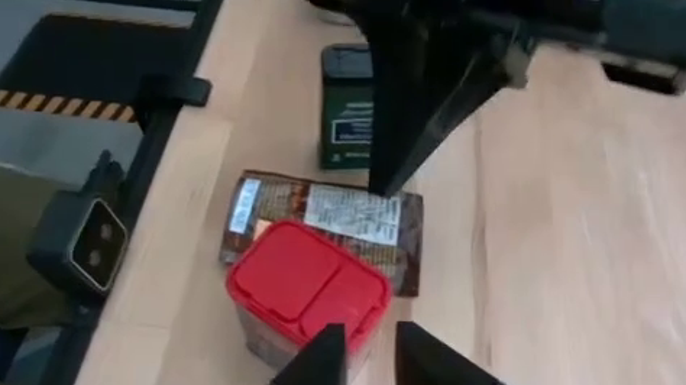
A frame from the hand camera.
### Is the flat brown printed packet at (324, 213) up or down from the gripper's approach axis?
down

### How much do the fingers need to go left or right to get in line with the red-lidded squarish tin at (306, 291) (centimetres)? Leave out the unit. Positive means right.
-1.9

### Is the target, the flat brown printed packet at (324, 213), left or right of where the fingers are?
left

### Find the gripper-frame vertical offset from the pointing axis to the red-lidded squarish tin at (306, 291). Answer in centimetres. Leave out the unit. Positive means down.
2.8

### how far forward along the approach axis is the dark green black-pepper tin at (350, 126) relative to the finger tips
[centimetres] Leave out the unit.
21.2

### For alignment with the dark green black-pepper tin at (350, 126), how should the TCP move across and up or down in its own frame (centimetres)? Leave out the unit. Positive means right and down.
[0.6, -3.0]

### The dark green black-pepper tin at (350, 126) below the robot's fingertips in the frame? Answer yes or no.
No.

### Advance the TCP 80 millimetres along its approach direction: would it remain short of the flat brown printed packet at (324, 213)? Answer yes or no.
Yes.

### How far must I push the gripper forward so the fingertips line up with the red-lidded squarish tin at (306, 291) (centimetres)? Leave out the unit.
8.7

